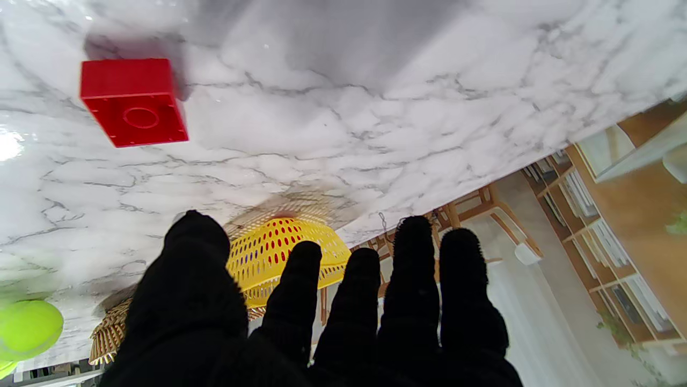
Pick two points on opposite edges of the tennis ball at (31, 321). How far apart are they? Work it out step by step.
Real size ≈ 6.0 cm
Edges: (31, 300), (31, 357)
Size in the image = 357 − 300 = 57 px
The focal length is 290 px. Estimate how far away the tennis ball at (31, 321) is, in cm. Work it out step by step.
Depth = focal length × real size ÷ size in the image = 290 × 6.0 ÷ 57 = 30.5 cm
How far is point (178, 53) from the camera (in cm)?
12.6
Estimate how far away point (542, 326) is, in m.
0.608
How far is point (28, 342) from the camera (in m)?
0.303
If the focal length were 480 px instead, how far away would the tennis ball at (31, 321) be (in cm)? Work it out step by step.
Depth = focal length × real size ÷ size in the image = 480 × 6.0 ÷ 57 = 50.5 cm
